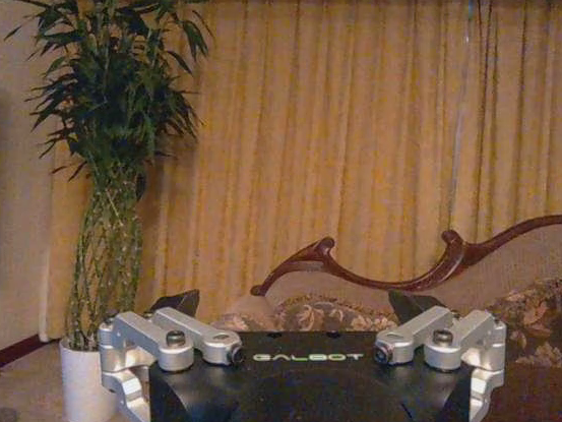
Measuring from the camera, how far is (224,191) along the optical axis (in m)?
2.48

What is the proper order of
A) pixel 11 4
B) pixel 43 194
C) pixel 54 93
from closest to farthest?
1. pixel 54 93
2. pixel 11 4
3. pixel 43 194

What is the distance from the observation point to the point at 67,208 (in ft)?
8.39

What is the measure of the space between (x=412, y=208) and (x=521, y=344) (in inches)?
39.56

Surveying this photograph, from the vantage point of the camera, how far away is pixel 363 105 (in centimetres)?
237.6

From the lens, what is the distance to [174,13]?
1.98 metres

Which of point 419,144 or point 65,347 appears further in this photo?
point 419,144

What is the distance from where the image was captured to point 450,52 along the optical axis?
2.32m

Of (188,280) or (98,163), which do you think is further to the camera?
(188,280)

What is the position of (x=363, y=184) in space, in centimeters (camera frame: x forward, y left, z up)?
(238.9, -48.9, 15.9)

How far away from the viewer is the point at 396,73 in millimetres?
2353

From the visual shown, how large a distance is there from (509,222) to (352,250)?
90.6 cm

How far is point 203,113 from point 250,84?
341 millimetres

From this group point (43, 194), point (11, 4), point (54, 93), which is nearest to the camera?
point (54, 93)

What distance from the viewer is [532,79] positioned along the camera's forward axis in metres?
2.29

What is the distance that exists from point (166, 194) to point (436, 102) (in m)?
1.72

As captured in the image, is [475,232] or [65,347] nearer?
[65,347]

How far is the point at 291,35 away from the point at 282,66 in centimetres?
20.0

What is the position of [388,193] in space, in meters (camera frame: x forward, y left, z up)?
(2.377, -0.637, 0.104)

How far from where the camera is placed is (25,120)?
2.30m

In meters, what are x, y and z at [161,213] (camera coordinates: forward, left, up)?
(2.503, 0.756, -0.011)

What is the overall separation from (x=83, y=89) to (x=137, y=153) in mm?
345

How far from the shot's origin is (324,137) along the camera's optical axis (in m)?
2.40
